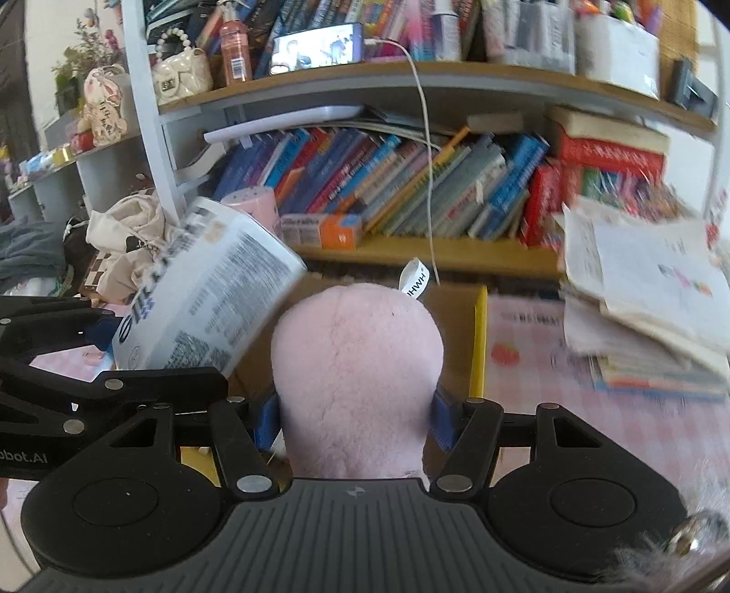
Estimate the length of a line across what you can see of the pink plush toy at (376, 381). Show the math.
True size ≈ 5.8 cm
Endpoints: (272, 378), (436, 383)
Size in the image = √((436 - 272)² + (383 - 378)²) = 164 px
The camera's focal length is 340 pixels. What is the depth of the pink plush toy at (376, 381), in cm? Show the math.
Distance from the camera = focal length · true size / size in the image = 340 · 5.8 / 164 = 12.0 cm
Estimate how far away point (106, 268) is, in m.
0.517
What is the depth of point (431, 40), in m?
0.339
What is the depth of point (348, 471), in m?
0.101
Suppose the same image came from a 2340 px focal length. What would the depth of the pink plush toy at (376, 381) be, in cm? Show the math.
Distance from the camera = focal length · true size / size in the image = 2340 · 5.8 / 164 = 82.8 cm
